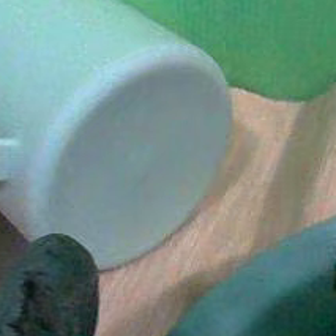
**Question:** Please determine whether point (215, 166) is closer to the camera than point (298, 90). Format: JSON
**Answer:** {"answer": true}

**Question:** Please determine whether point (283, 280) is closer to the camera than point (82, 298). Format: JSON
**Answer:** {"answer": false}

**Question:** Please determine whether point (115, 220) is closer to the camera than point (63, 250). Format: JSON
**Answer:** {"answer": false}

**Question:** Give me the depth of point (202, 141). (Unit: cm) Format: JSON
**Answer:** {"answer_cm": 19.2}

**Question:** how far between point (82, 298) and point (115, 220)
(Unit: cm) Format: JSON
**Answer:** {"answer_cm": 8.8}

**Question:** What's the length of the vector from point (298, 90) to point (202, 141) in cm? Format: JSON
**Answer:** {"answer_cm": 7.1}

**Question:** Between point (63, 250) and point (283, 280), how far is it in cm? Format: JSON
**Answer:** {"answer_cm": 8.2}

